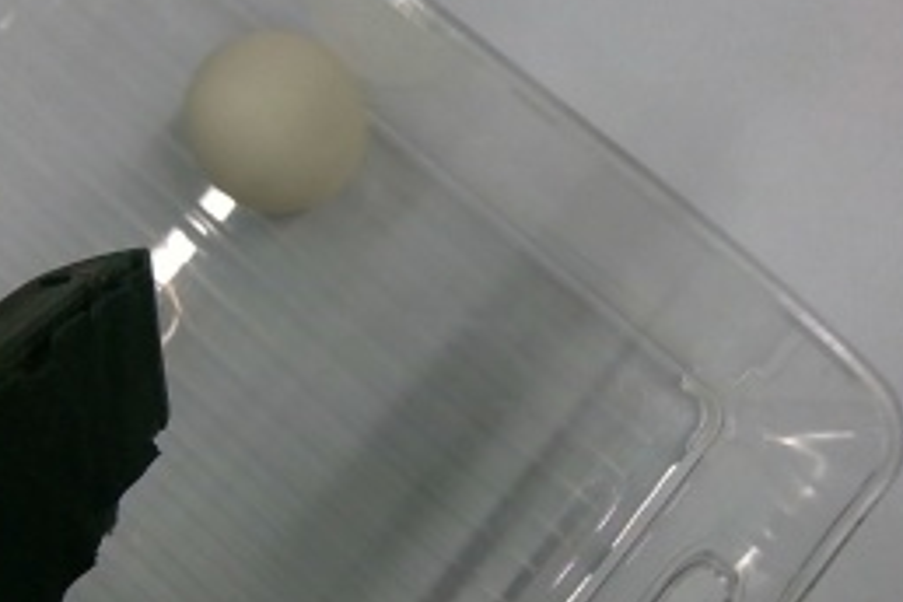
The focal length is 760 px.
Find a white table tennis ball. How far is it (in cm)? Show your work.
Location: (278, 113)
Edges: (211, 57), (342, 188)
Size in the image = √((342 - 211)² + (188 - 57)²) = 185 px
Real size ≈ 4.7 cm
Distance = focal length × real size / size in the image = 760 × 4.7 / 185 = 19.3 cm
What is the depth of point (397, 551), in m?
0.18
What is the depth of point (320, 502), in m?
0.18
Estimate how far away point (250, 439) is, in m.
0.18
